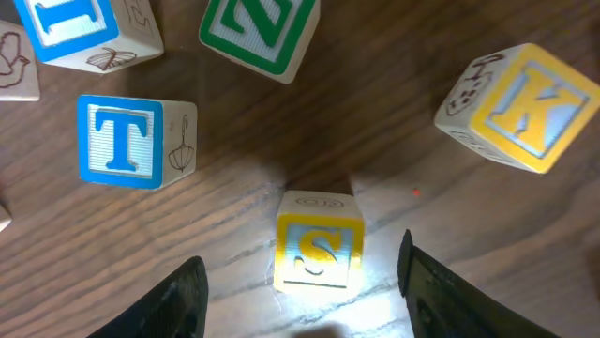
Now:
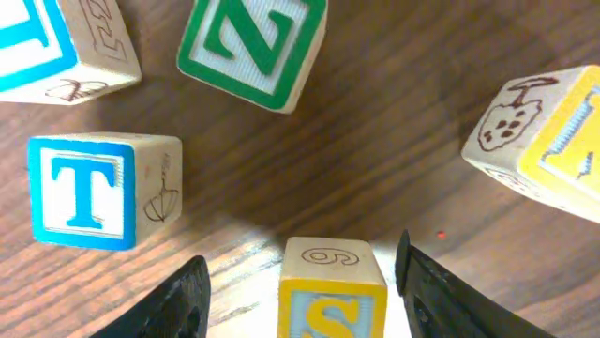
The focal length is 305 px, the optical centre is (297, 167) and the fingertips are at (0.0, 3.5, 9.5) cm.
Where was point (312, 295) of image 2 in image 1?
[304, 228]
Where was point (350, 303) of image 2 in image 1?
[334, 234]
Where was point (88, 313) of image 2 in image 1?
[114, 254]
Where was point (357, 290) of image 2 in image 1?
[340, 223]
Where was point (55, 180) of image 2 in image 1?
[98, 131]
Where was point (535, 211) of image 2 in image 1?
[496, 173]
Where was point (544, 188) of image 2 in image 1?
[490, 142]
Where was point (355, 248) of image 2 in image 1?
[342, 198]
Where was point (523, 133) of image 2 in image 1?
[477, 99]
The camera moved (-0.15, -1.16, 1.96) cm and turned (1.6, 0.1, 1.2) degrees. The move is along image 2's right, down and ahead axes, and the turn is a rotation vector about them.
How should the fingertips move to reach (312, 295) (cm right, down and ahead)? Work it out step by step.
Match in image 1: (304, 228)
Lens distortion: small
With the camera's turn undone = (304, 228) rotated by (-1.6, -0.1, -1.2) degrees = (305, 237)
Parallax in y = 237 - 295 = -58 px
Pixels from centre = 237 - 167 = 70 px
Depth = (focal length · move down - pixels from centre · move ahead) / parallax = (305 · (-1.16) - 70 · 1.96) / (-58) = (-353.8 - 137.2) / (-58) = -491 / (-58) = 8.5 cm
Right of the camera = (x - centre x) · depth / focal length = (312 - 297) · 8.5 / 305 = 0.4 cm
Down from the camera = (y - centre y) · depth / focal length = (295 - 167) · 8.5 / 305 = 3.6 cm
Offset = (right, down, depth) - fingertips = (0.4, 3.6, 8.5) - (0.0, 3.5, 9.5) = (0.4, 0.1, -1.0) cm
Between the fingers? yes
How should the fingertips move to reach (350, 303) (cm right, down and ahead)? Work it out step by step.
Match in image 1: (334, 234)
Lens distortion: small
With the camera's turn undone = (334, 234) rotated by (-1.6, -0.1, -1.2) degrees = (335, 242)
Parallax in y = 242 - 303 = -61 px
Pixels from centre = 242 - 167 = 75 px
Depth = (focal length · move down - pixels from centre · move ahead) / parallax = (305 · (-1.16) - 75 · 1.96) / (-61) = (-353.8 - 147) / (-61) = -500.8 / (-61) = 8.2 cm
Right of the camera = (x - centre x) · depth / focal length = (350 - 297) · 8.2 / 305 = 1.4 cm
Down from the camera = (y - centre y) · depth / focal length = (303 - 167) · 8.2 / 305 = 3.7 cm
Offset = (right, down, depth) - fingertips = (1.4, 3.7, 8.2) - (0.0, 3.5, 9.5) = (1.4, 0.2, -1.3) cm
Between the fingers? yes
